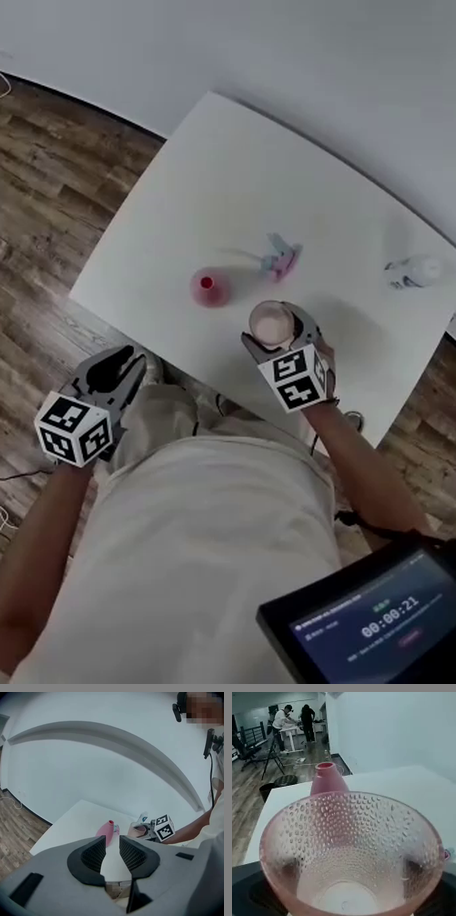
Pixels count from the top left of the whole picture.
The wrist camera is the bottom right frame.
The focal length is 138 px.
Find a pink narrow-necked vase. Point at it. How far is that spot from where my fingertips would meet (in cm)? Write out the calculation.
Where the fingertips would meet: pixel (342, 854), depth ≈ 10.7 cm
Pink narrow-necked vase: pixel (328, 777), depth ≈ 17.4 cm
Forward = object depth - fingertip depth = 17.4 - 10.7 = 6.7 cm
Right of the fingertips ≈ -2.2 cm
Down from the fingertips ≈ -6.8 cm
Straight-line distance = √(forward² + right² + down²) = √(6.7² + (-2.2)² + (-6.8)²) = 9.8 cm
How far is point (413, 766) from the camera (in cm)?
55.5
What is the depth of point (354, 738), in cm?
178.1
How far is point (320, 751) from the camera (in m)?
3.86
